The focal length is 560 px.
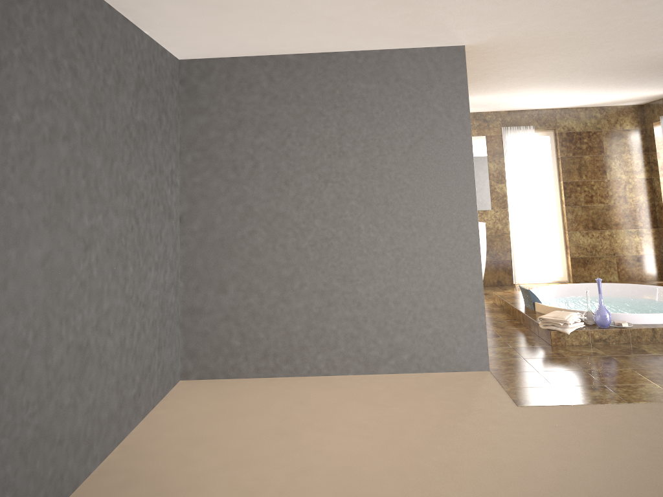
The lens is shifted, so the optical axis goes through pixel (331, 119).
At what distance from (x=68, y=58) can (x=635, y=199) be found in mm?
7833

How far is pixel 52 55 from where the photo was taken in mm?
2626

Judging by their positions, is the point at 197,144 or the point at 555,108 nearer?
the point at 197,144

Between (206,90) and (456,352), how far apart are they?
2799 millimetres

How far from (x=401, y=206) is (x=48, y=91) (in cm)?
269

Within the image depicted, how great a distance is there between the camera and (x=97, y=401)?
2.91m

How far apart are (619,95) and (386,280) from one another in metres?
4.76

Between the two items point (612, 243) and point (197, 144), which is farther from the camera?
point (612, 243)

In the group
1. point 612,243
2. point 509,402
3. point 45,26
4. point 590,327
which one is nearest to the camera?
point 45,26

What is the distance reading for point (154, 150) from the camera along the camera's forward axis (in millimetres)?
3920

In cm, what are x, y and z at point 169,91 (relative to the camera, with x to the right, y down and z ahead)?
(-125, -22, 431)

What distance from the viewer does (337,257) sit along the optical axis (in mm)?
4324

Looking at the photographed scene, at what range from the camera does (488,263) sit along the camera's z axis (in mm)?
7959

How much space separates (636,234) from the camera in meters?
7.93

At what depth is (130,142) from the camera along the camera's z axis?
3.50 metres

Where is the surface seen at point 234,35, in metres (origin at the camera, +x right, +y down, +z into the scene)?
(-0.69, -0.60, 4.01)

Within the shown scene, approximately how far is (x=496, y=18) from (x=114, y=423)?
11.2 ft

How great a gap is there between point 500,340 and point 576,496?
2642mm

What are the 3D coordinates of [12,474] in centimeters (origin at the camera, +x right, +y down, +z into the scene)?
(-125, 138, 219)

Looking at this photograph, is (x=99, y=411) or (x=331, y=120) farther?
(x=331, y=120)

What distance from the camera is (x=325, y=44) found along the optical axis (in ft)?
14.2

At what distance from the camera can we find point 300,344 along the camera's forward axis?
167 inches

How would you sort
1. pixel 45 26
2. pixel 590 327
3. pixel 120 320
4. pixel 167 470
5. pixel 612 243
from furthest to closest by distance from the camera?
1. pixel 612 243
2. pixel 590 327
3. pixel 120 320
4. pixel 167 470
5. pixel 45 26
